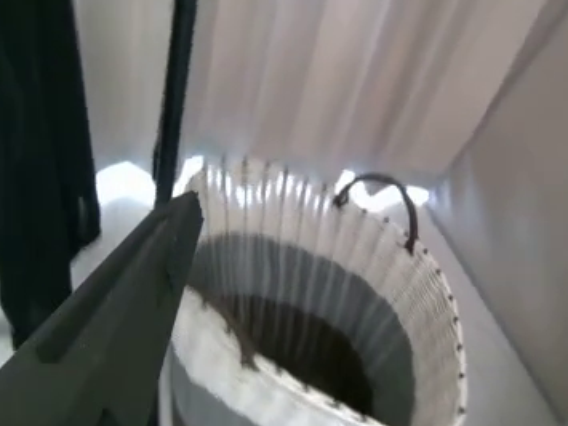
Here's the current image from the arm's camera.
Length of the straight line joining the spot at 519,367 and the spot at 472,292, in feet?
approx 0.8 feet
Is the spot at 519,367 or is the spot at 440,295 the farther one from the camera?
the spot at 519,367
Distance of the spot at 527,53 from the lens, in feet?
4.4 feet from the camera.
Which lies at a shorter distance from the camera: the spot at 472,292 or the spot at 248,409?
The spot at 248,409.
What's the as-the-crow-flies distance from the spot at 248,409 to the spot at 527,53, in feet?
It's about 3.9 feet.
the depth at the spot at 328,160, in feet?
5.0 feet, roughly.
